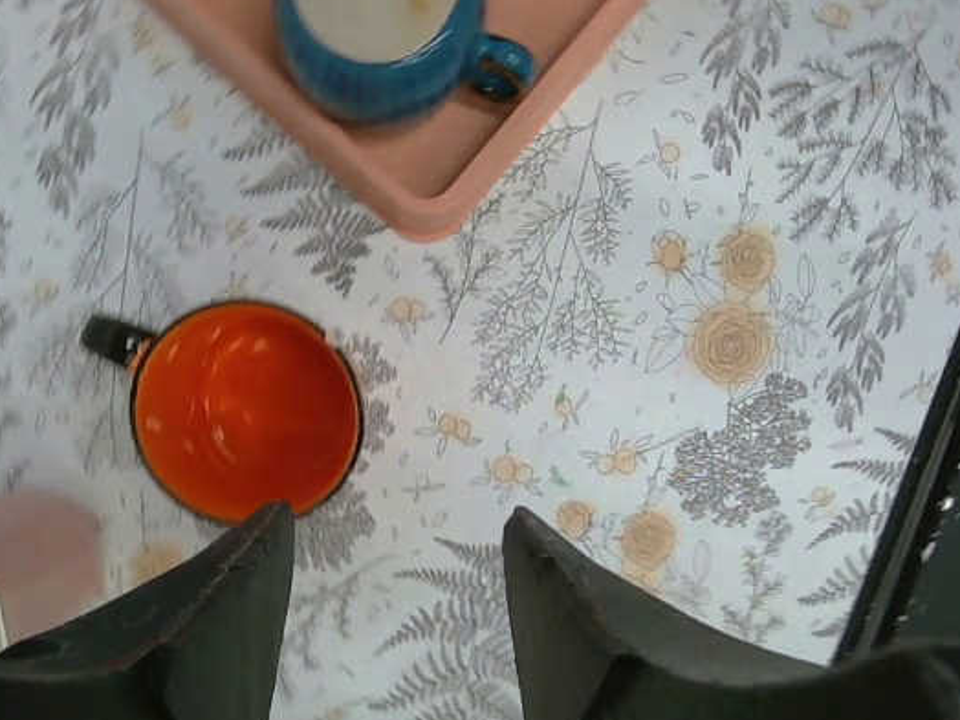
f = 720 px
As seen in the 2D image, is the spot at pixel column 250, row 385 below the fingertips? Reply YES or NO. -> NO
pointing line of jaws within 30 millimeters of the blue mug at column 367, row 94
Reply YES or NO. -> YES
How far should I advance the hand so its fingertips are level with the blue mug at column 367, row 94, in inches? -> 7.6 inches
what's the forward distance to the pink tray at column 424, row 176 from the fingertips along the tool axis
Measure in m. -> 0.221 meters
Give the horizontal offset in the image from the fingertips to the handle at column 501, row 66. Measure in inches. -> right: 1.5 inches
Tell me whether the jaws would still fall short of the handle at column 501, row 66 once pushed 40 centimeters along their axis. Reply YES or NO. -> NO
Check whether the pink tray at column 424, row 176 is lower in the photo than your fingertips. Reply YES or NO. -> NO
